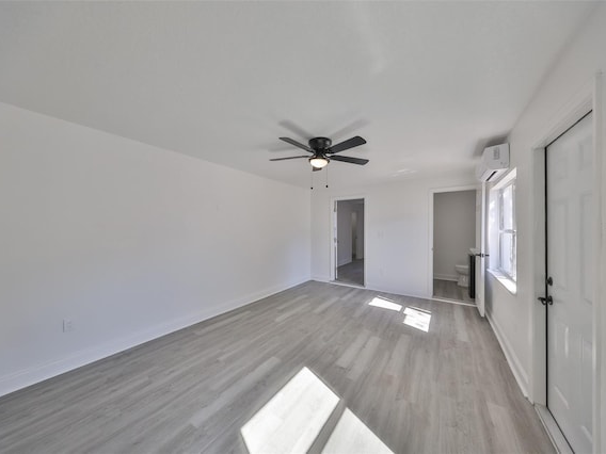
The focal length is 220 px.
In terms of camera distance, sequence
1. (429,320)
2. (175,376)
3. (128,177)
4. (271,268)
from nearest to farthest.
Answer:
(175,376), (128,177), (429,320), (271,268)

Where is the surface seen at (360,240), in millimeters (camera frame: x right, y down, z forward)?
(2316, 537, 8855)

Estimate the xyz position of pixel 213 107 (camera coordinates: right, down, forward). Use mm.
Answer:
(-771, -1040, 1886)

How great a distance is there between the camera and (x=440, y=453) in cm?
137

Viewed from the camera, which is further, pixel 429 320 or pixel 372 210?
pixel 372 210

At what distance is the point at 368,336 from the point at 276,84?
2.96m

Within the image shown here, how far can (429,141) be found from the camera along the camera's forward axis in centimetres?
259

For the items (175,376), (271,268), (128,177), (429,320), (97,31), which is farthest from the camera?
(271,268)

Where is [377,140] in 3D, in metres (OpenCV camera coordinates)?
(0.87, -1.02, 2.55)

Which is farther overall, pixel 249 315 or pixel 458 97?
pixel 249 315

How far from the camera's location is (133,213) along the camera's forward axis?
2.66m

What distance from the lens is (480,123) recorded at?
84.4 inches

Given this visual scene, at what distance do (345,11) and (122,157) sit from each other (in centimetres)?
278

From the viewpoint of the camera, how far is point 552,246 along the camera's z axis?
162 cm

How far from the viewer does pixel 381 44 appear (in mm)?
1219

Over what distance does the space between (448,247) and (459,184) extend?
2398 millimetres

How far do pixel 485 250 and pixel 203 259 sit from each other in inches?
170

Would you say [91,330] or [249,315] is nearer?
[91,330]

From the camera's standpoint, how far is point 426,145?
2716 millimetres

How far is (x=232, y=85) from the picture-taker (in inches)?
62.9

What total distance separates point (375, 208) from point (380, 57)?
390 centimetres

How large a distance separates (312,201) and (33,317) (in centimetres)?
495

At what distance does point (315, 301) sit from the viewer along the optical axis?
13.7 ft
